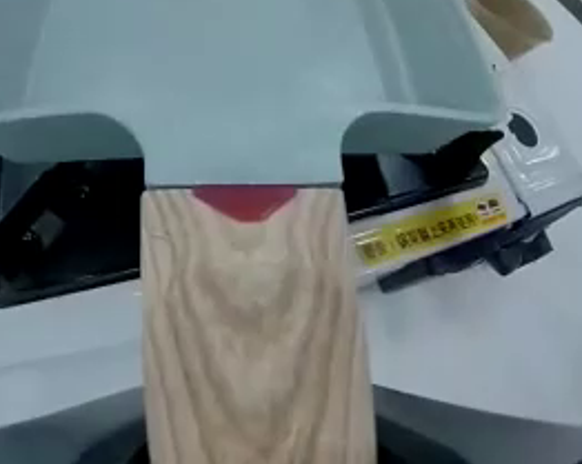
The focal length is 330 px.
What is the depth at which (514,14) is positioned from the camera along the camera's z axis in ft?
1.05

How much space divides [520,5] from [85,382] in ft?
1.81

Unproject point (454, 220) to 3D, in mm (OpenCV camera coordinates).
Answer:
(72, -4, 141)

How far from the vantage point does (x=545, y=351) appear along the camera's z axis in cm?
21.4

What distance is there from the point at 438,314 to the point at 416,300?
1.8 cm

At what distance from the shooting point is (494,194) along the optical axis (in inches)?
5.86

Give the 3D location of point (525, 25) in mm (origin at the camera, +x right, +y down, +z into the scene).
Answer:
(283, -235, 314)

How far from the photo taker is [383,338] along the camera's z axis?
7.71 inches

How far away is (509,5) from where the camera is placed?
0.32m

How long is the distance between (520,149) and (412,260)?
0.321ft

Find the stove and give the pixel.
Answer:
(69, 223)

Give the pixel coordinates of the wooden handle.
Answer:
[254,362]

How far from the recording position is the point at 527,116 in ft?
0.56

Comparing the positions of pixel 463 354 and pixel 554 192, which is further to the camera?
pixel 463 354

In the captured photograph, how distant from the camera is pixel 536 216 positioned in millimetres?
151

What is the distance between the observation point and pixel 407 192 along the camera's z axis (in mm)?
141

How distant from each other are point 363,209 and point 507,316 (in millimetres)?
163
